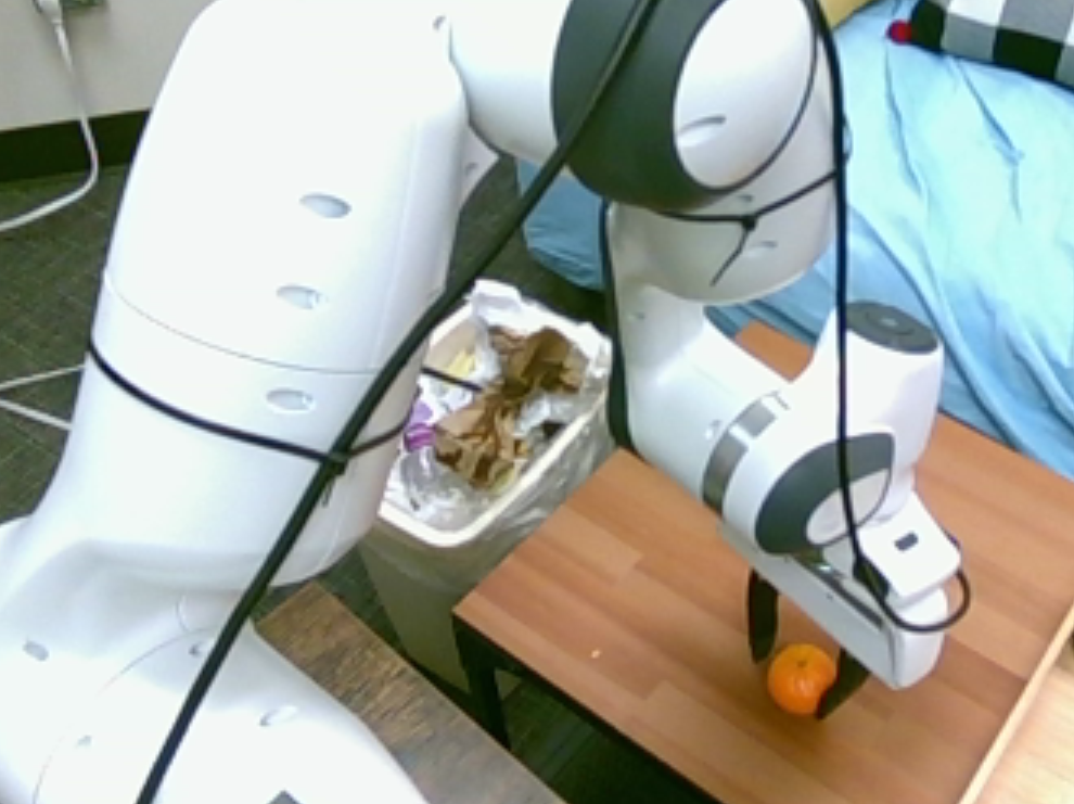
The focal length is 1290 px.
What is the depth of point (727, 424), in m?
0.79
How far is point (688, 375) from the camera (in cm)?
81.1
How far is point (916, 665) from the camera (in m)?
0.89
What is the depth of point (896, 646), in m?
0.88
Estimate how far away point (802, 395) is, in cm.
78.6
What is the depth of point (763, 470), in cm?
76.7
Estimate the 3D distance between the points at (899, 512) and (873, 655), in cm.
10.8
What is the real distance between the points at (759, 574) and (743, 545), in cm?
2.8
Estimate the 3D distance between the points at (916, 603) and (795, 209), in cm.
38.2
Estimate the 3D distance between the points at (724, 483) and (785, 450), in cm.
4.7
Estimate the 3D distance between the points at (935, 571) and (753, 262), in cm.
34.8
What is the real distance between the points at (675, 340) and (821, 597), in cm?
25.4
